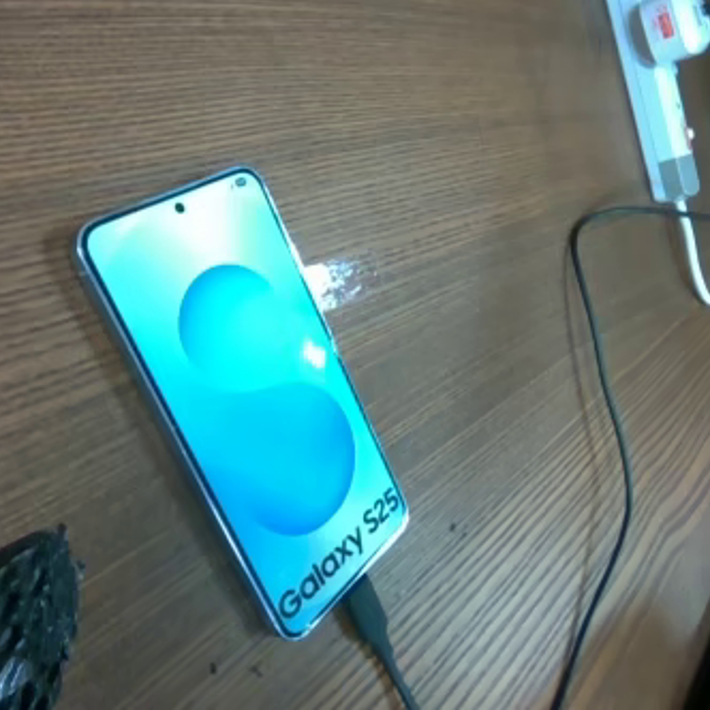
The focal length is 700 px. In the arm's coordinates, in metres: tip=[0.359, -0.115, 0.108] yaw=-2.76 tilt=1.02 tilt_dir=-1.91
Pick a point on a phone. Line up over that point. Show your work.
Phone: pixel (189, 261)
Going straight down, the gripper lands at: (50, 530)
Gap right in the image: about 0.027 m
Gap up in the image: about 0.079 m
Image right, in the arm's axes = (cos(yaw), sin(yaw)) = (cos(-2.76), sin(-2.76)) = (-0.928, -0.372)
Image up, in the arm's axes = (-sin(yaw), cos(yaw)) = (0.372, -0.928)
Move = gap right * image right + gap up * image up = 0.027 * (-0.928, -0.372) + 0.079 * (0.372, -0.928) = (0.004, -0.083) m
Target = tip + move = (0.359, -0.115) + (0.004, -0.083) = (0.363, -0.198) m
Distance to move = sqrt(0.004^2 + (-0.083)^2) = 0.083 m
Already lined up (within 0.02 m)? 0.083 >= 0.02, so no
